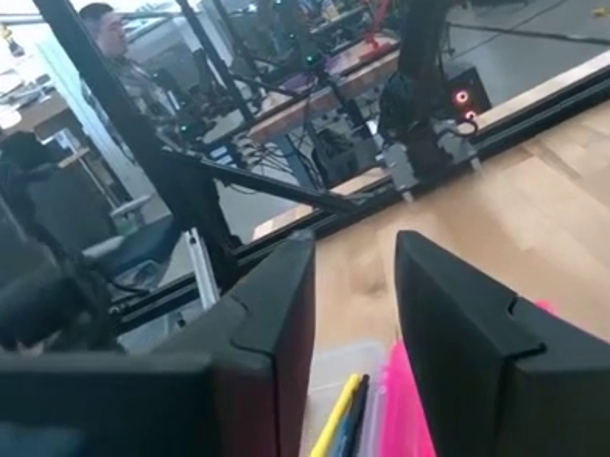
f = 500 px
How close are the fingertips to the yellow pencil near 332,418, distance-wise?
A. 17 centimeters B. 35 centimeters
B. 35 centimeters

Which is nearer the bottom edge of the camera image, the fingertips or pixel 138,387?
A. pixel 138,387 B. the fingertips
A. pixel 138,387

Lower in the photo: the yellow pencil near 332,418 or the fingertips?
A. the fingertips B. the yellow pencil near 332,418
B. the yellow pencil near 332,418

